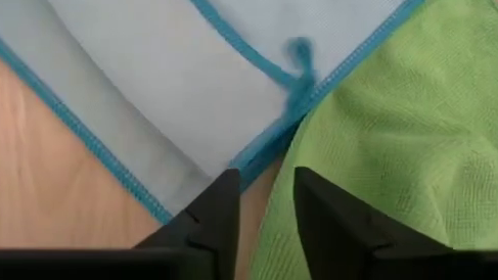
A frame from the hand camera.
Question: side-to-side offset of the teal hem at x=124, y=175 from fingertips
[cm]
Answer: 5.9 cm to the left

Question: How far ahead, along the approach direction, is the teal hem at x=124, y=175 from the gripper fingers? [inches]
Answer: 1.3 in

